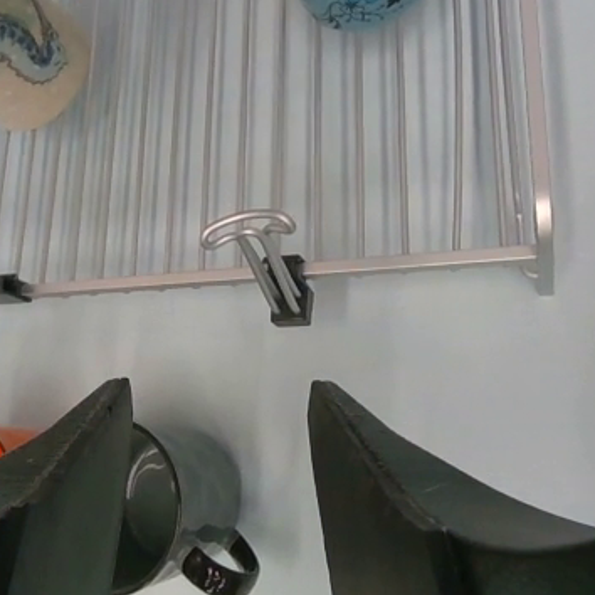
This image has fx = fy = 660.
If you stood in front of the camera, facing it, which way, left or right, would you turn your head to look straight at the dark grey cup?
1) left
2) right
2)

If the wrist turned the camera toward the dark grey cup, would it be turning right or left?
1) right
2) left
2)

